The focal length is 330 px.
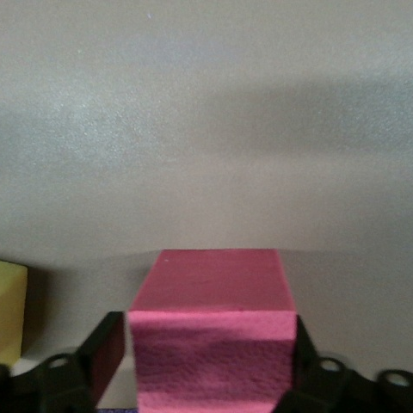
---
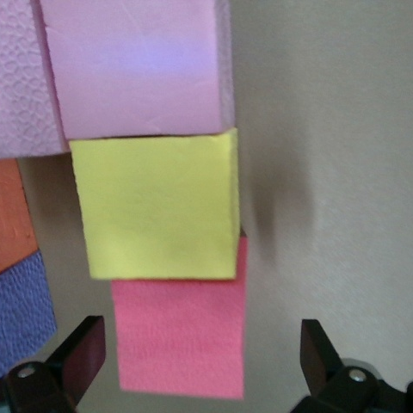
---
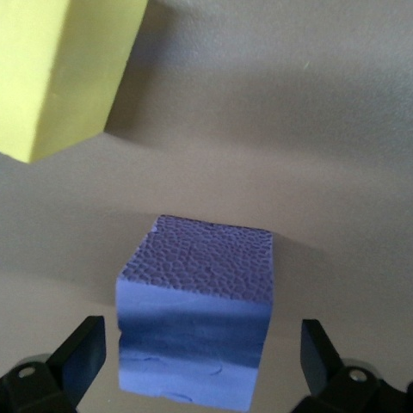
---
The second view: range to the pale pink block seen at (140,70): 11.6 cm.
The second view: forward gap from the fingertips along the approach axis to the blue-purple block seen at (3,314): 1.4 cm.
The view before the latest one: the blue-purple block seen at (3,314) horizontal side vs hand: Left.
